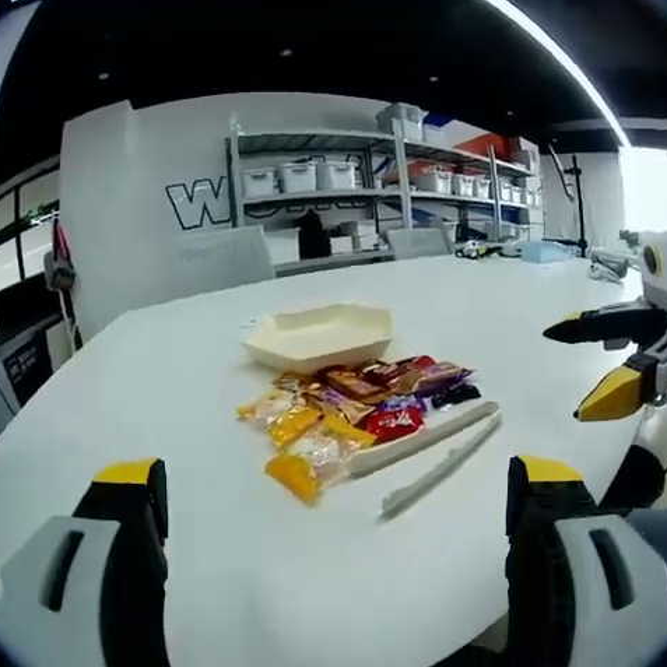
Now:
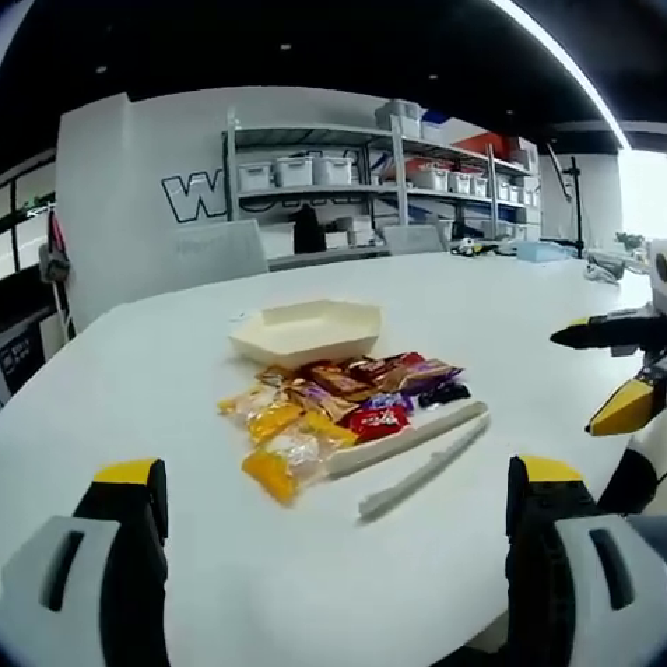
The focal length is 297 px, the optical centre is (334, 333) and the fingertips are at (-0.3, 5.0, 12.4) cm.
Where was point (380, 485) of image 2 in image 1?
[399, 483]
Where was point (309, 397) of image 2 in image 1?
[327, 401]
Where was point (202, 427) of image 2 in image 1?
[218, 432]
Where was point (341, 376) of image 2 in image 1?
[357, 380]
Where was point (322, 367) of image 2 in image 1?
[337, 371]
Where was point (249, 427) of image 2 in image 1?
[270, 431]
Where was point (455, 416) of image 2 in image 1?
[467, 415]
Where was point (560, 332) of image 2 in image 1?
[552, 327]
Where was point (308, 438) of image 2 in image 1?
[328, 440]
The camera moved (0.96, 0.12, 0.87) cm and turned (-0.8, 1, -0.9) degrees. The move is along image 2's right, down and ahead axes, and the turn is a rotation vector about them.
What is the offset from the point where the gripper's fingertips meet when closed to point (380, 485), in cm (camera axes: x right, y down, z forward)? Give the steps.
Match in image 1: (399, 483)
Lens distortion: too large to triangulate
Depth by eye ≈ 17.3 cm
Right of the camera ≈ 3.0 cm
Down from the camera ≈ 9.9 cm
From the fingertips = (right, down, depth) - fingertips = (3.0, 9.9, 17.3) - (-0.3, 5.0, 12.4) = (3.3, 4.9, 4.9) cm
Between the fingers? no
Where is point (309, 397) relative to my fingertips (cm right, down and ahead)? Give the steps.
Match in image 1: (327, 401)
Lens distortion: small
Corrected for the turn = (327, 401) rotated by (0.8, -1, 0.9) degrees = (321, 397)
Disparity in x = 321 - 309 = 12 px
Pixels from centre = 321 - 334 = -13 px
Depth = (focal length · move right - pixels from centre · move ahead) / disparity = (297 · 0.96 - (-13) · 0.87) / 12 = (285.12 - (-11.31)) / 12 = 296.43 / 12 = 24.7 cm
Right of the camera ≈ -2.1 cm
Down from the camera ≈ 5.5 cm
From the fingertips = (right, down, depth) - fingertips = (-2.1, 5.5, 24.7) - (-0.3, 5.0, 12.4) = (-1.8, 0.5, 12.3) cm
Between the fingers? no
